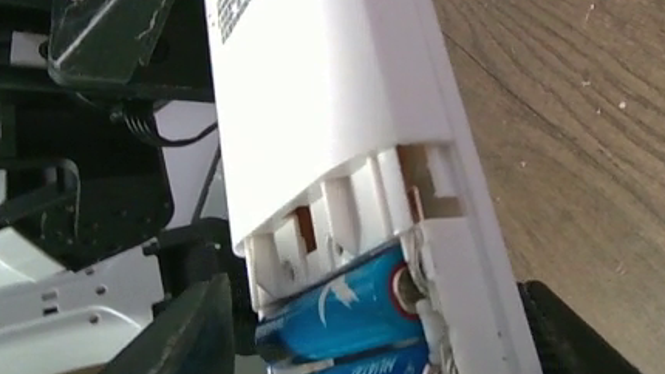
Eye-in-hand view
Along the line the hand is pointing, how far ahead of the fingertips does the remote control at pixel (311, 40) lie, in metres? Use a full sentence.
The approach depth from the fingertips to the remote control at pixel (311, 40) is about 0.008 m.
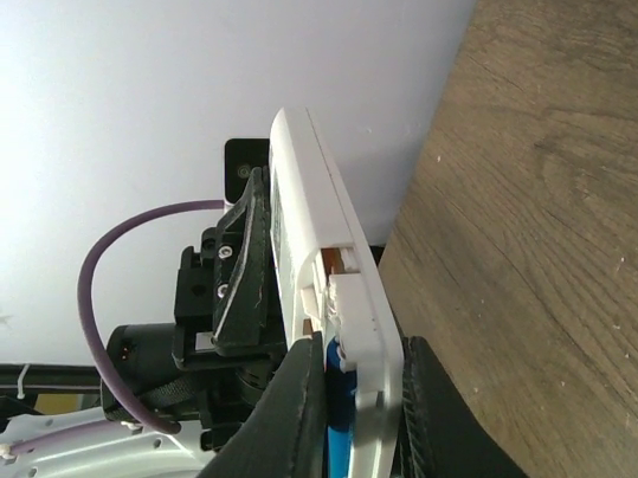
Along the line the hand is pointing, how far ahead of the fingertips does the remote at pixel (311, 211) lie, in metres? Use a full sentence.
The approach depth from the fingertips to the remote at pixel (311, 211) is about 0.028 m.
